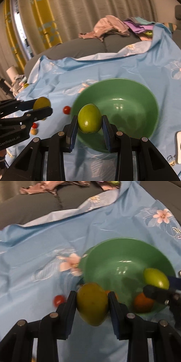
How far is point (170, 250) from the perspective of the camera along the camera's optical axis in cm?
37.1

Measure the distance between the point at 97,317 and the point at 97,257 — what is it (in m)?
0.186

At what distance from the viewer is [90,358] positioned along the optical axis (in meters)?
0.164

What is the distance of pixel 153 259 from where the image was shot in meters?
0.265

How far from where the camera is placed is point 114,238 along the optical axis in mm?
271

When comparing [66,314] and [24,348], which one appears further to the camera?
[66,314]

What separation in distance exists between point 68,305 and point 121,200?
2.136 ft

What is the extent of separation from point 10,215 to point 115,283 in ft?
1.697

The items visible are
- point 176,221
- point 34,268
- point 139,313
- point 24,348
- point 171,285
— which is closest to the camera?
point 24,348

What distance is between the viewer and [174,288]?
5.04 inches

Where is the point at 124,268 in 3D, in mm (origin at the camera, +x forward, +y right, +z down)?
(302, 95, -9)

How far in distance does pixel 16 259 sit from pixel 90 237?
0.940ft

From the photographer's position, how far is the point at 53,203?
45.6 centimetres

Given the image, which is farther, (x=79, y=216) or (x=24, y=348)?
(x=79, y=216)

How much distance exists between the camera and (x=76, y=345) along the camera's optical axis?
0.188 m

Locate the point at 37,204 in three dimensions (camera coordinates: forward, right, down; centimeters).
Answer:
(41.4, -25.8, -31.4)

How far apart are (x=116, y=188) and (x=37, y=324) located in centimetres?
75.0

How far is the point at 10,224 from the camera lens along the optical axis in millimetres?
345

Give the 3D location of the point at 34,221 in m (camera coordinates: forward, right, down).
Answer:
(0.421, -0.260, -0.226)

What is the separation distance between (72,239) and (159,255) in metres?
0.296

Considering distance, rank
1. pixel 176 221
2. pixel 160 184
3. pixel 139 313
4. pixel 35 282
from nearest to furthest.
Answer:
1. pixel 139 313
2. pixel 35 282
3. pixel 176 221
4. pixel 160 184

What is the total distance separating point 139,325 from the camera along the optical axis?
6.4 centimetres

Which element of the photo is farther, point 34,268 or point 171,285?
point 34,268
